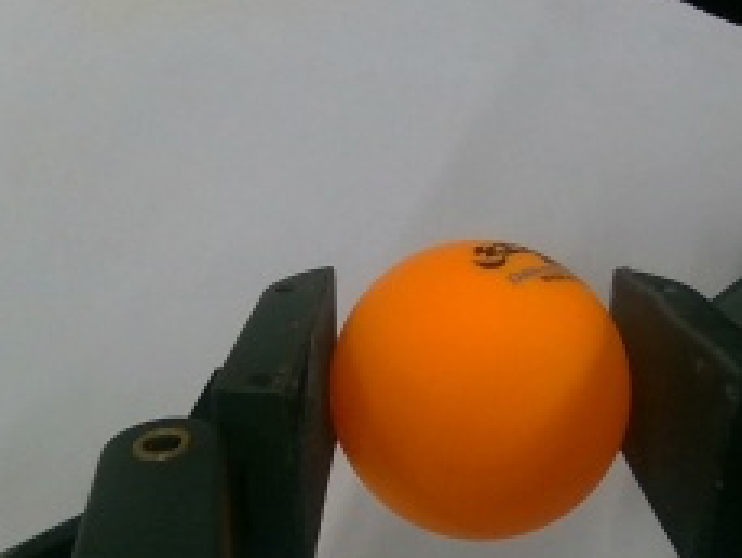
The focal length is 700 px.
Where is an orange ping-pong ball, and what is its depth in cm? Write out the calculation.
Position in the image: (477, 387)
Edges: (332, 390), (630, 390)
Span in pixels = 630 - 332 = 298 px
Real span: about 3.8 cm
Depth = focal length * real span / span in pixels = 700 * 3.8 / 298 = 8.9 cm
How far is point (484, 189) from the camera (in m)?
0.219
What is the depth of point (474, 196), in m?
0.217
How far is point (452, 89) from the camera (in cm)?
24.1
